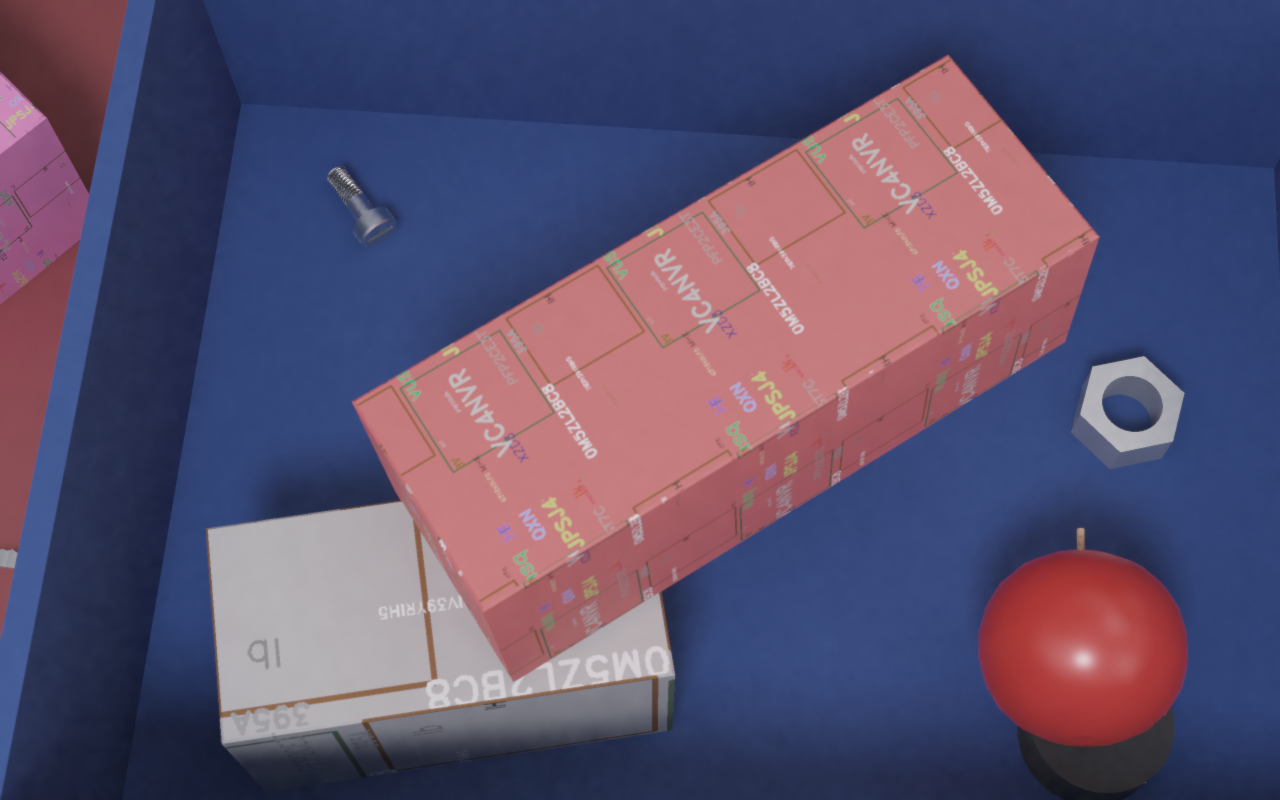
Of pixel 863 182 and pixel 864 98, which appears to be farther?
pixel 864 98

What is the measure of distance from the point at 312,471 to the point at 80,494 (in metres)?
0.119

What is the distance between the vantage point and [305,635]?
592mm

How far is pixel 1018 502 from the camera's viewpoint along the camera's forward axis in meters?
0.686

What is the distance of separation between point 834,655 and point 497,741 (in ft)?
0.384

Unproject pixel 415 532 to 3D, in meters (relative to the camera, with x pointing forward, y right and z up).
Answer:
(0.604, -0.068, -0.040)

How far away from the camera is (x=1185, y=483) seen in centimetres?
68.8

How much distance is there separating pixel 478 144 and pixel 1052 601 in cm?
28.1

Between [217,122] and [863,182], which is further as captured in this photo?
[217,122]

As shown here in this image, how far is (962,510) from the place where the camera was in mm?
685

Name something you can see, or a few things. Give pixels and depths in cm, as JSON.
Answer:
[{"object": "nut", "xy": [1140, 388], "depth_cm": 69.1}, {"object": "box", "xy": [730, 363], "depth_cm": 54.5}]

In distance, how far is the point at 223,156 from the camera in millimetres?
725

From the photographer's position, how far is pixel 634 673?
0.588m

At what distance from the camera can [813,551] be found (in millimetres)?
679

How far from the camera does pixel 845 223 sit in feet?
1.837

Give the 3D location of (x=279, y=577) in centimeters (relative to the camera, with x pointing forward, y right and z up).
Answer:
(59.9, -10.8, -5.3)

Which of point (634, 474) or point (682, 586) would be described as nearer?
point (634, 474)

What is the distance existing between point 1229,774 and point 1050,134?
9.21 inches
